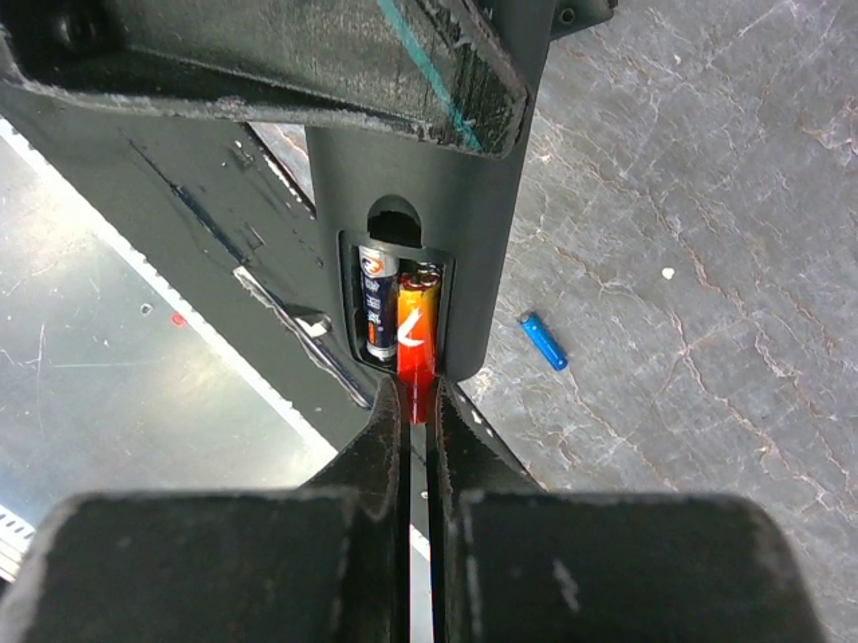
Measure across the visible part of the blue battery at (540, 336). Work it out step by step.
True span ≈ 4.3 cm
Edges: (523, 313), (563, 367)
Apparent span = √((563 - 523)² + (367 - 313)²) = 67 px
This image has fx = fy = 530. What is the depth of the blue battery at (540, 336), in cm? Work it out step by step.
Depth = focal length · true span / apparent span = 530 · 4.3 / 67 = 34.0 cm
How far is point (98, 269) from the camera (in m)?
0.347
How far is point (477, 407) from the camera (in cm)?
36.9
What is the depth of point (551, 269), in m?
0.308
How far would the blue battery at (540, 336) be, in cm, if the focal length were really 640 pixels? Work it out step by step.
Depth = focal length · true span / apparent span = 640 · 4.3 / 67 = 41.1 cm
